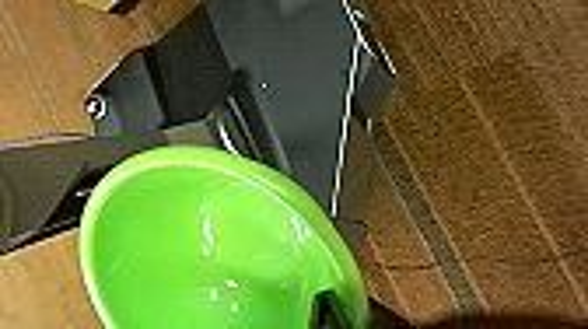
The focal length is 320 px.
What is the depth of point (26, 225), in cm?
26.5
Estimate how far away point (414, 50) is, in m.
0.712
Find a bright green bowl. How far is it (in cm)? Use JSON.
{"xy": [211, 250], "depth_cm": 17.3}
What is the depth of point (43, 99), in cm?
130.8
